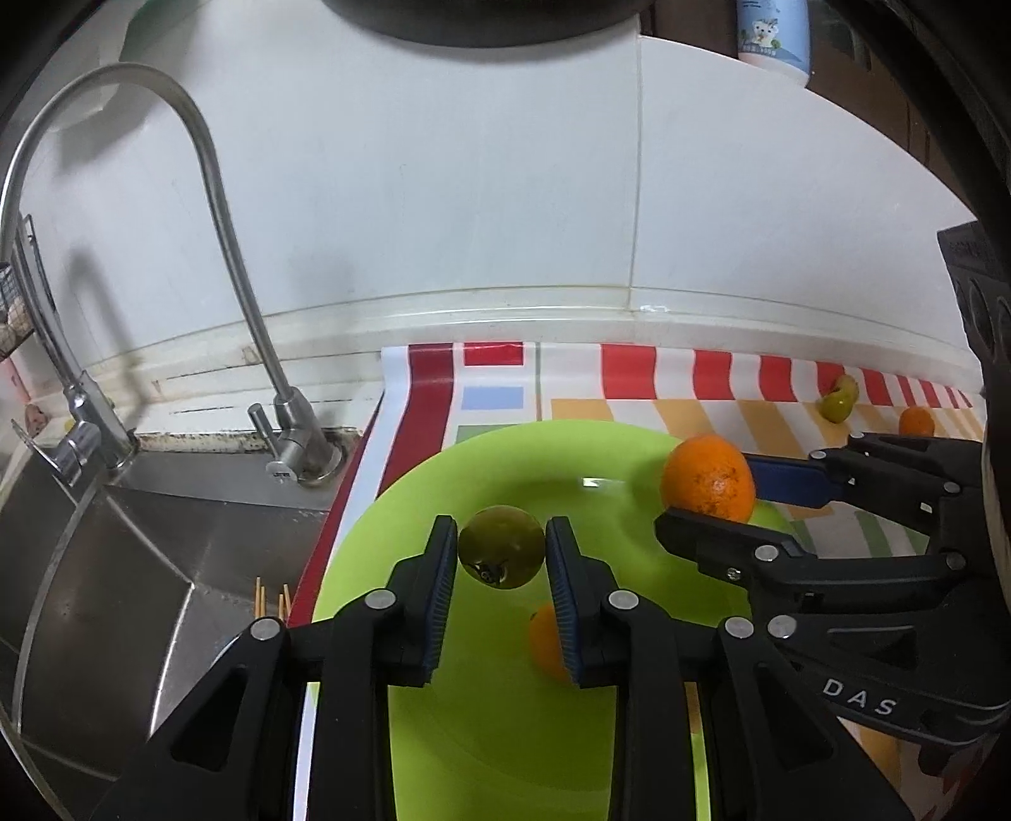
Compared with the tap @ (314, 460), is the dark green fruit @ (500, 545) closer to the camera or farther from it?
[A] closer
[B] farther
A
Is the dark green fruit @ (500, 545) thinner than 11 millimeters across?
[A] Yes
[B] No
B
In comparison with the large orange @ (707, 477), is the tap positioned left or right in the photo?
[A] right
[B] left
B
